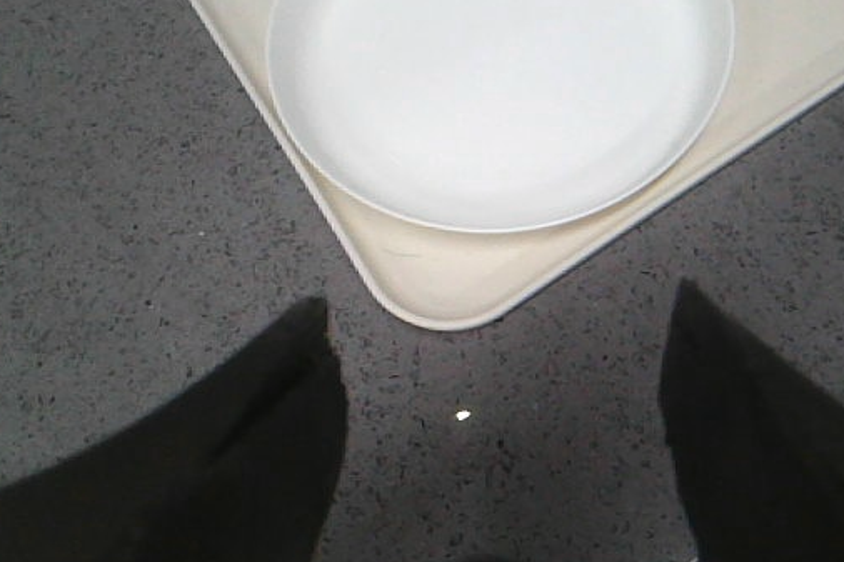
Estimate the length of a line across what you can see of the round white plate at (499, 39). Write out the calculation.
Physical size ≈ 18.0 cm
Opposite edges: (269, 42), (731, 42)
Size in pixels = 731 - 269 = 462 px
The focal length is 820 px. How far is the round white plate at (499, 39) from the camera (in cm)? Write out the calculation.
Distance = focal length * physical size / size in pixels = 820 * 18.0 / 462 = 31.9 cm
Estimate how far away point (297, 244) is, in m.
0.304
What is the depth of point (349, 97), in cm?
32.9
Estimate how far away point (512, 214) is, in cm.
29.7
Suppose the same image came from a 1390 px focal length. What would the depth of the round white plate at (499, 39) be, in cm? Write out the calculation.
Distance = focal length * physical size / size in pixels = 1390 * 18.0 / 462 = 54.2 cm
